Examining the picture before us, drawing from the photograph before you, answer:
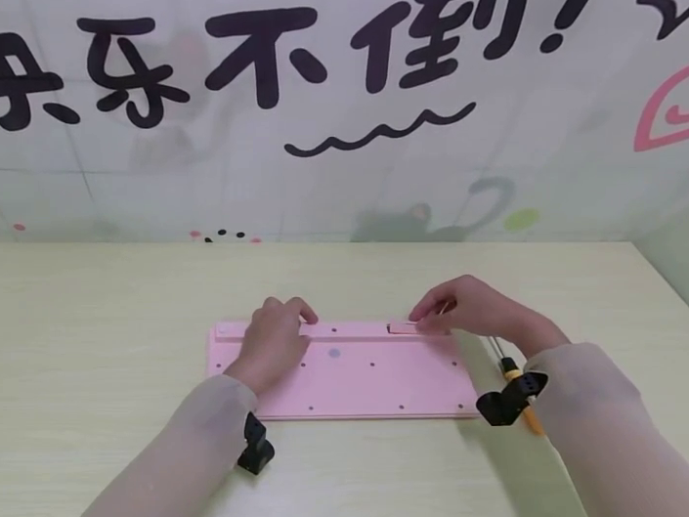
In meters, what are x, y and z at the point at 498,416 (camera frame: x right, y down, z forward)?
(0.132, 0.154, 0.424)

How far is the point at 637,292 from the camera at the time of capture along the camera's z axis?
65.3 cm

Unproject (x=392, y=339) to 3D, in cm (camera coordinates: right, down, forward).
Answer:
(5.1, 10.0, 51.9)

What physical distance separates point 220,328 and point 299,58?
30.6 cm

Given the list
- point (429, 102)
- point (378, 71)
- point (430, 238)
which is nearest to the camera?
point (378, 71)

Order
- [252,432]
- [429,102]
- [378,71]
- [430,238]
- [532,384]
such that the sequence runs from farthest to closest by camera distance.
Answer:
1. [430,238]
2. [429,102]
3. [378,71]
4. [532,384]
5. [252,432]

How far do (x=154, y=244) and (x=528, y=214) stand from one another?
0.502 meters

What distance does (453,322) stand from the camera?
1.566 feet

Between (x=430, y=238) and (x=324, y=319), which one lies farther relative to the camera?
(x=430, y=238)

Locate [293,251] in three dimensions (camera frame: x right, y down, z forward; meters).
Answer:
(-0.068, -0.010, 0.600)

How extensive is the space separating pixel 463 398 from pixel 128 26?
1.618 ft

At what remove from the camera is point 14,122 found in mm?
406

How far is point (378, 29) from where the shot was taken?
41.1 cm

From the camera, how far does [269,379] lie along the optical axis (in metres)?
0.385

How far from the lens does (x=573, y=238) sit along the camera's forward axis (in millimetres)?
721

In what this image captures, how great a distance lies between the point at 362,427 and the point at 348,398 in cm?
3.4

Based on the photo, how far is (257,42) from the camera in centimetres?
39.7

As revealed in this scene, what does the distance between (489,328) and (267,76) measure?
1.083 ft

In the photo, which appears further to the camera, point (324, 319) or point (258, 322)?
point (324, 319)

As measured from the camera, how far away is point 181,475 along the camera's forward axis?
11.09 inches

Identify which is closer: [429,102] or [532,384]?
[532,384]

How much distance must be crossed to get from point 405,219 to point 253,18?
34.0 cm

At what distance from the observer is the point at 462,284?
493mm
